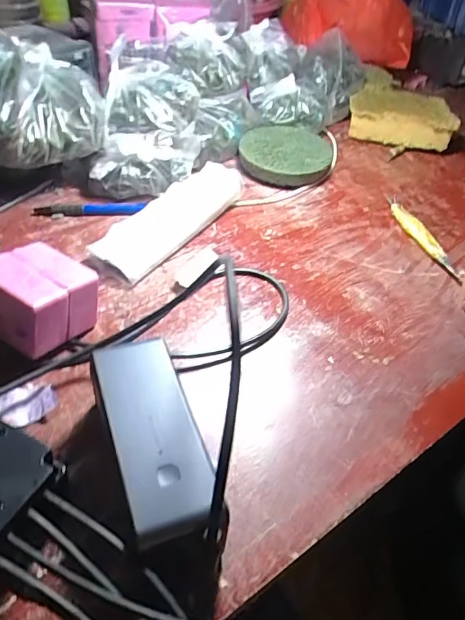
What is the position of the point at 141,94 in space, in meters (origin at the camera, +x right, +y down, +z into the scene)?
(-0.093, -0.220, 0.506)

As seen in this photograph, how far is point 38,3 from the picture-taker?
738 mm

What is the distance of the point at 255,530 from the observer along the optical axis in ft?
0.959

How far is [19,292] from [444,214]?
451 mm

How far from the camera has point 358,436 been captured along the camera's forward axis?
0.342 metres

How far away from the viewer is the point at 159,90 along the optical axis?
0.508 metres

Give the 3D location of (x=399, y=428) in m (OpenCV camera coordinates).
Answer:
(0.118, 0.084, 0.350)

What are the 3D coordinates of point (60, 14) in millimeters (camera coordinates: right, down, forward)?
(-276, -474, 794)

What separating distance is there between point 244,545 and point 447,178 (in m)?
0.513

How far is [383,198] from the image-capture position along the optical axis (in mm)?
575

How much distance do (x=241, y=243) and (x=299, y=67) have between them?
1.078ft

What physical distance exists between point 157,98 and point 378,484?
16.38 inches

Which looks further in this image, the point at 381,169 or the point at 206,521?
the point at 381,169

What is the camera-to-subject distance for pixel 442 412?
36.1 centimetres

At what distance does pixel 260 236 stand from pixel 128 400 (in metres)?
0.266

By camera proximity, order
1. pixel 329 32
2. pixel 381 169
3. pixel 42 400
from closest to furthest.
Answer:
pixel 42 400, pixel 381 169, pixel 329 32

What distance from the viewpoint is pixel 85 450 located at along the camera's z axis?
1.048 feet

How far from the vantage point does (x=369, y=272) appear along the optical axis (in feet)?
1.558

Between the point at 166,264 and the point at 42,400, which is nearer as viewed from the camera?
the point at 42,400

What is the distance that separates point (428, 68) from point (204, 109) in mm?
445

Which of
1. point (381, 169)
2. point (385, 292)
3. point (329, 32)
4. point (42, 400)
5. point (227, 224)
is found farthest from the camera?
point (329, 32)

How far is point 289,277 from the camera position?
0.458 m

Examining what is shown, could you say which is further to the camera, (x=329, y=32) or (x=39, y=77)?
(x=329, y=32)
